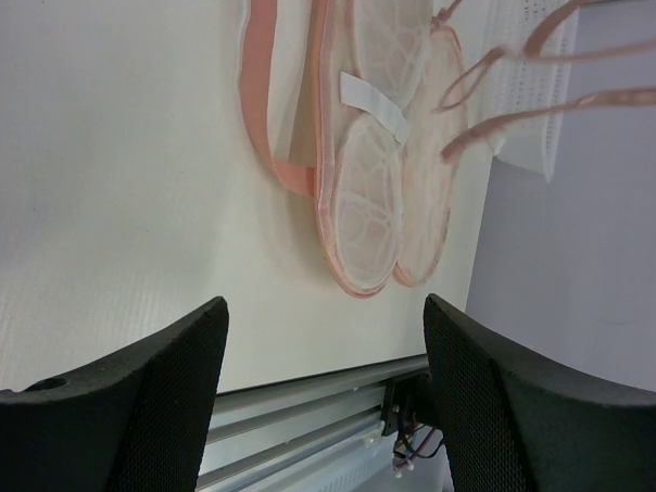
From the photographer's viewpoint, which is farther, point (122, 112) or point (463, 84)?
point (463, 84)

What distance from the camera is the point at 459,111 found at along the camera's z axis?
1.996 feet

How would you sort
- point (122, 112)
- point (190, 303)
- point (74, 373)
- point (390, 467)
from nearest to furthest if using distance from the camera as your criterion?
point (74, 373) → point (122, 112) → point (190, 303) → point (390, 467)

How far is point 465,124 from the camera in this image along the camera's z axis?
637 mm

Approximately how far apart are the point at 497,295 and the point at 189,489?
0.826 m

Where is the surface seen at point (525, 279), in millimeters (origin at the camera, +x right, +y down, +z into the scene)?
(382, 65, 821)

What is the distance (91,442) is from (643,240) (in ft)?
2.909

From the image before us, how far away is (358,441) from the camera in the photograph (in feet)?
1.510

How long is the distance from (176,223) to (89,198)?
48mm

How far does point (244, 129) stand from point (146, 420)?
0.207m

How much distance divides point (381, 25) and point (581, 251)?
61.3cm

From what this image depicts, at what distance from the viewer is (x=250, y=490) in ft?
1.020

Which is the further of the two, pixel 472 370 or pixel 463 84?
pixel 463 84

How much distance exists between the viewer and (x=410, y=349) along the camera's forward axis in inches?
22.38

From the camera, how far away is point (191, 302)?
0.244 meters

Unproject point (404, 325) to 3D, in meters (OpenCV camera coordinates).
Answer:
(0.097, 0.101, 0.540)

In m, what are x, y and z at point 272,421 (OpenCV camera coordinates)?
(-0.043, 0.137, 0.327)

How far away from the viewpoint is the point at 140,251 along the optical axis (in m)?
0.212

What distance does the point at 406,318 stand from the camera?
1.773 feet

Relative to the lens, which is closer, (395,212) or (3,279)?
(3,279)

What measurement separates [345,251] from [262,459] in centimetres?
17.3

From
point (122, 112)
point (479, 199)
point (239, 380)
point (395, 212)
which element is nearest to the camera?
point (122, 112)

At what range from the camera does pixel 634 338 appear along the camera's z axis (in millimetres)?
714
